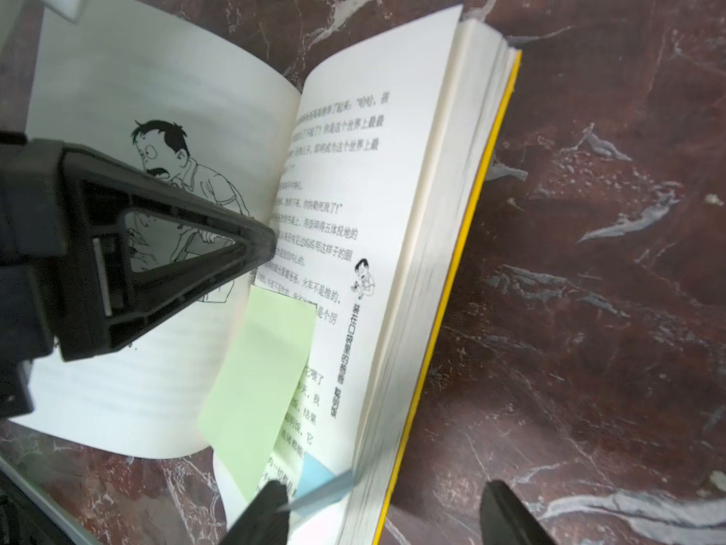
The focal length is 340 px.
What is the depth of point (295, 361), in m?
0.148
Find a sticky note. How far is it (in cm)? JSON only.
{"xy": [246, 407], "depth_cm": 17.0}
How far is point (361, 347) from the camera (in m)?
0.123
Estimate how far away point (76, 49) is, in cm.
15.4
